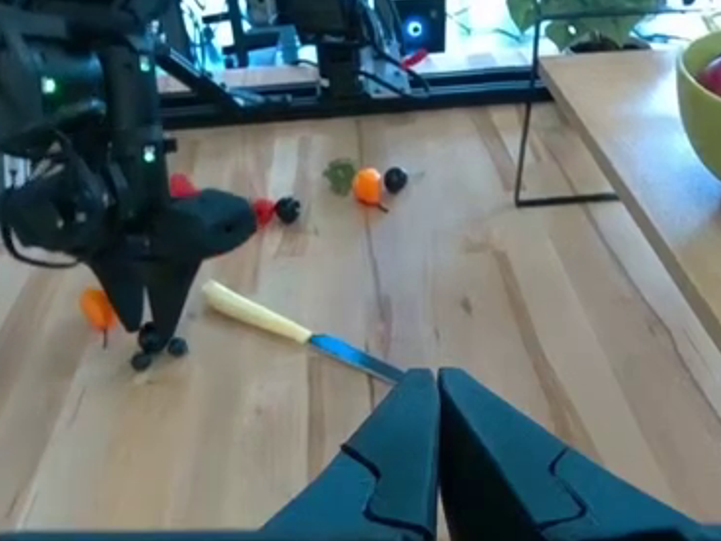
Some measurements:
Distance from the end of the fingers to the knife, please.
About 426 mm.
